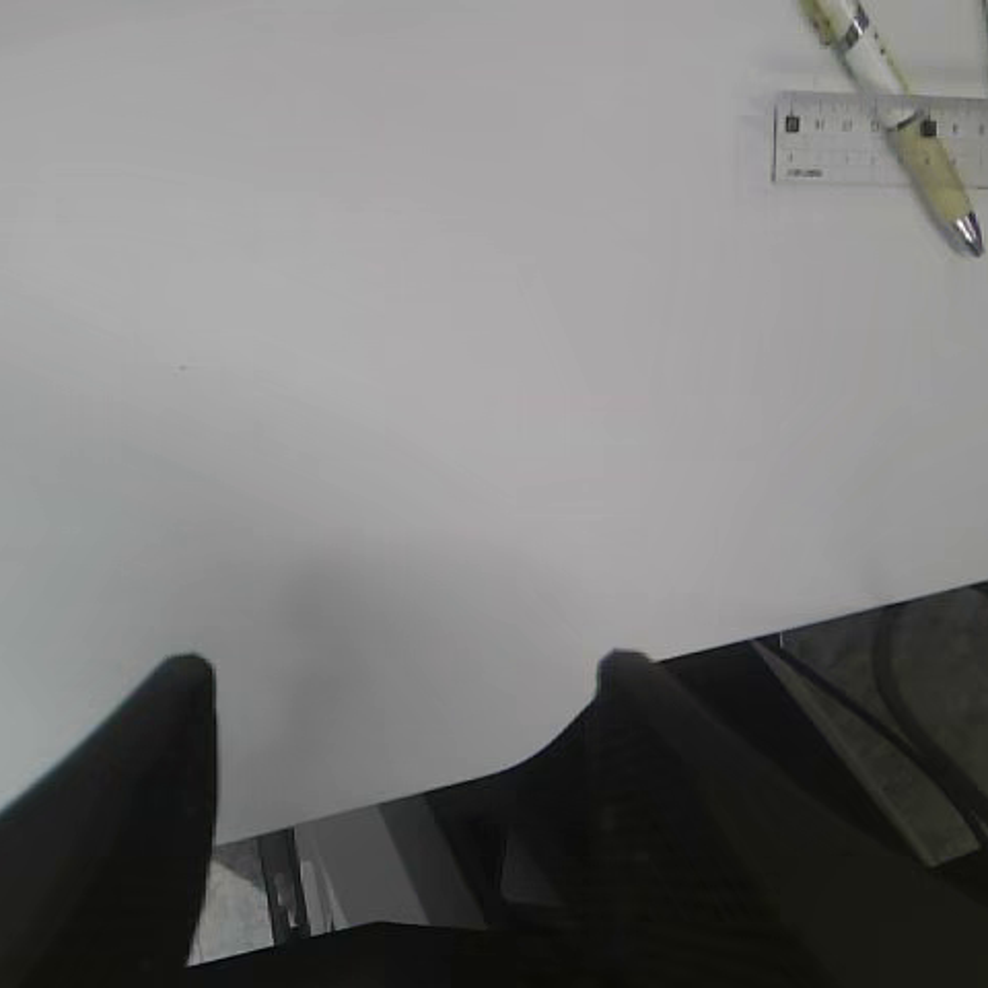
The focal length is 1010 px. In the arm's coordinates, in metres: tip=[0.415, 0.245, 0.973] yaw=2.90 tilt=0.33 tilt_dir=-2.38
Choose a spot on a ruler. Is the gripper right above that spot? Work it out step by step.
Ruler: at (830, 143)
Going straight down, the gripper lands at: (279, 499)
Gap right in the image ≈ 0.189 m
Gap up in the image ≈ 0.121 m
Image right, in the arm's axes = (cos(yaw), sin(yaw)) = (cos(2.90), sin(2.90)) = (-0.971, 0.239)
Image up, in the arm's axes = (-sin(yaw), cos(yaw)) = (-0.239, -0.971)
Move = gap right × image right + gap up × image up = 0.189 × (-0.971, 0.239) + 0.121 × (-0.239, -0.971) = (-0.212, -0.072) m
New position = tip + move = (0.415, 0.245) + (-0.212, -0.072) = (0.203, 0.173) m
Distance to move = √((-0.212)² + (-0.072)²) = 0.224 m
Lined up (within 0.02 m)? 0.224 ≥ 0.02, so no
